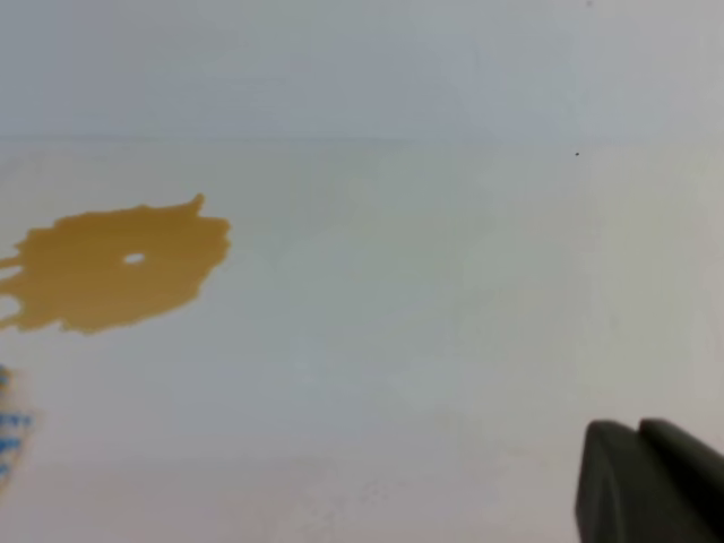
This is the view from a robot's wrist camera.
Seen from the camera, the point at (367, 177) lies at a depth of 19 inches.
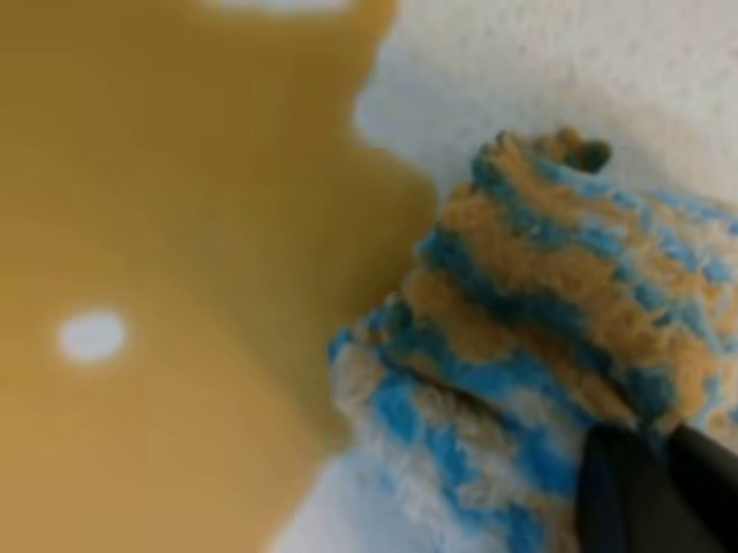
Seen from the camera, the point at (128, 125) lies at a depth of 6 inches.
